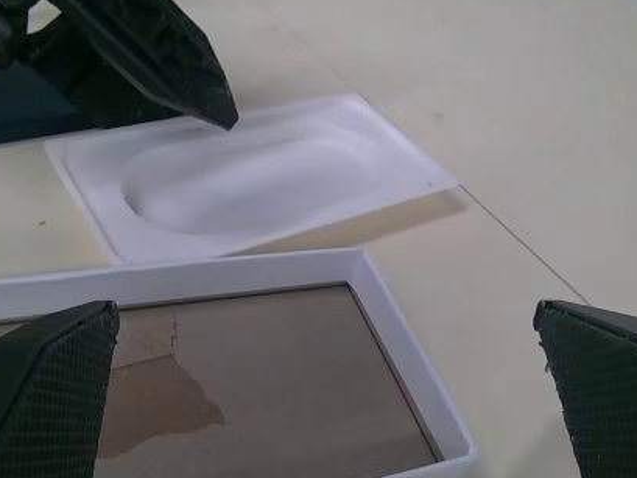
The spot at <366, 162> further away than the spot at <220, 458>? Yes
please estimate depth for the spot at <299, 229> It's 25.7cm away.
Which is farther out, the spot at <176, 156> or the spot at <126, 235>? The farther one is the spot at <176, 156>.
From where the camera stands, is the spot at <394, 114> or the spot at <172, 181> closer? Should be the spot at <172, 181>.
